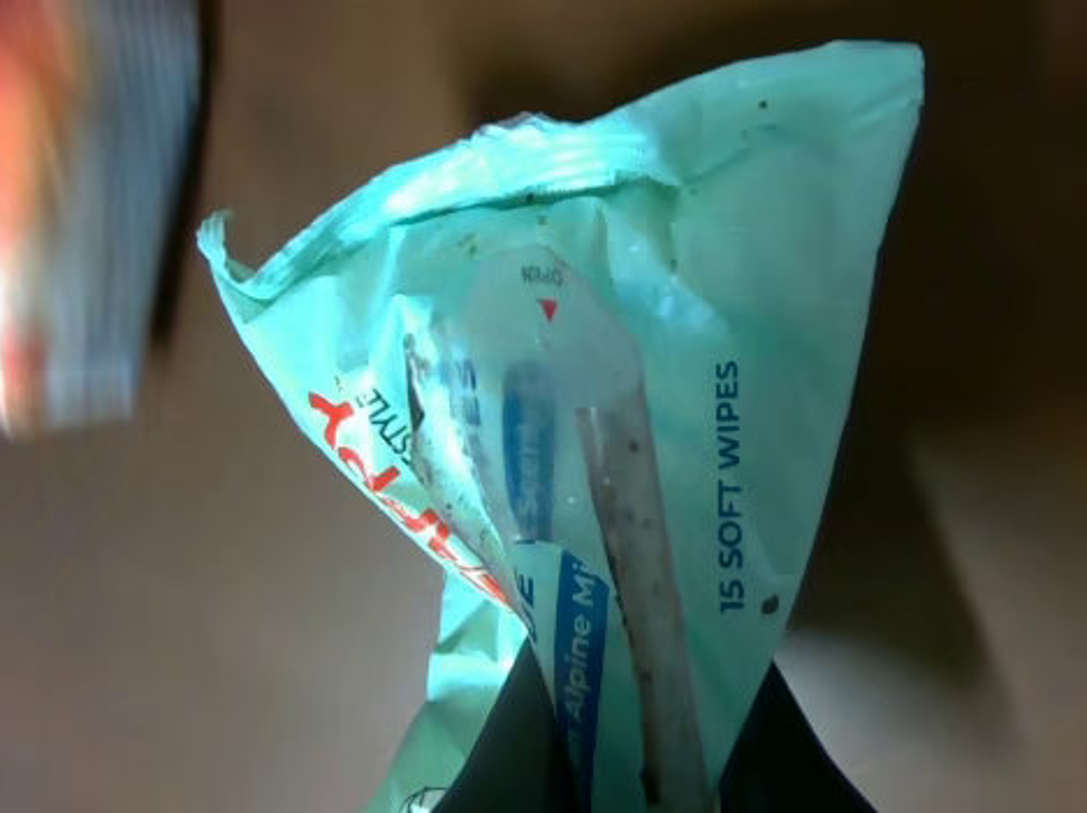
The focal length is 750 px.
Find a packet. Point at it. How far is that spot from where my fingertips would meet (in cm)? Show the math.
Where the fingertips would meet: at (619, 689), depth: about 9.5 cm
Packet: at (552, 327), depth: about 7.7 cm
Forward = object depth - fingertip depth = 7.7 - 9.5 = -1.8 cm
Right of the fingertips: about -0.7 cm
Down from the fingertips: about -4.4 cm
Distance = sqrt(forward^2 + right^2 + down^2) = sqrt((-1.8)^2 + (-0.7)^2 + (-4.4)^2) = 4.8 cm
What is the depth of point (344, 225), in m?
0.099
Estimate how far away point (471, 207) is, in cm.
9.6
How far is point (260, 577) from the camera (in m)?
0.161
